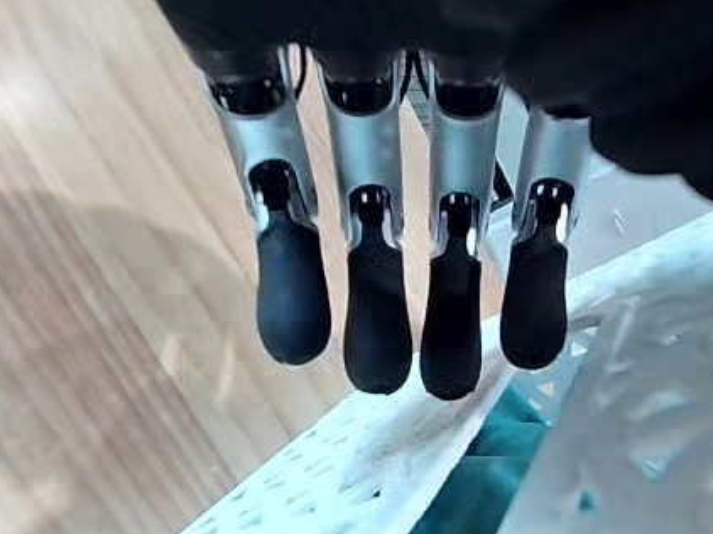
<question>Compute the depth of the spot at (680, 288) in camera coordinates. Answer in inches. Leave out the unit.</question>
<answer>3.4</answer>
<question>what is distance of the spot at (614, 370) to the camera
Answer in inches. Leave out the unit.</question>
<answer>2.9</answer>
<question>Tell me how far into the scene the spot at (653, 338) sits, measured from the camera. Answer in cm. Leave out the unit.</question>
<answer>7.7</answer>
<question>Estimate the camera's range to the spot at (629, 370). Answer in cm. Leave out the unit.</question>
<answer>7.2</answer>
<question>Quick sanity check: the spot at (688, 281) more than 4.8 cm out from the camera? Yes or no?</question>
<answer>yes</answer>
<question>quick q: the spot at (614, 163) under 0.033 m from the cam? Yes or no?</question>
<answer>no</answer>
